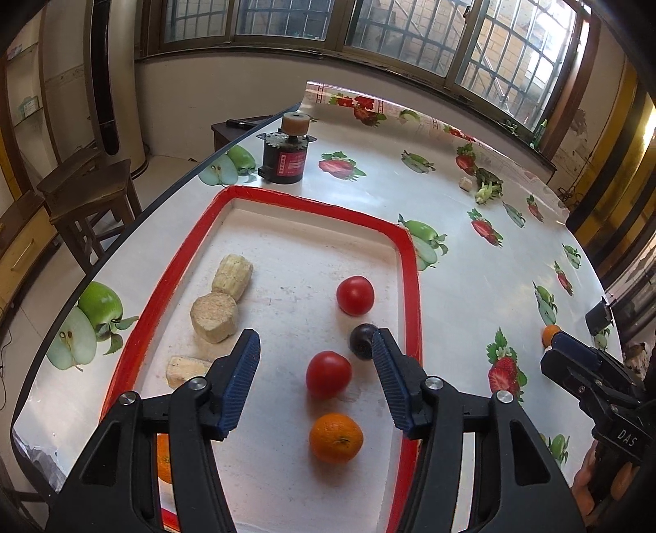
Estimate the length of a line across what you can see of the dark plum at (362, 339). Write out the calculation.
Real span ≈ 2.8 cm
Endpoints: (359, 359), (365, 323)
Span in pixels = √((365 - 359)² + (359 - 323)²) = 36 px
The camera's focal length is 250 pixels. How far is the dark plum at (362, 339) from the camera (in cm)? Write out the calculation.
Distance = focal length · real span / span in pixels = 250 · 2.8 / 36 = 19.4 cm
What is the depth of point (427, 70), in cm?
91.6
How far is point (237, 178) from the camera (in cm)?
30.5
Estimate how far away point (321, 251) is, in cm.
25.5
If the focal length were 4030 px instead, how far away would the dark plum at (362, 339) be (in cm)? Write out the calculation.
Distance = focal length · real span / span in pixels = 4030 · 2.8 / 36 = 313.4 cm
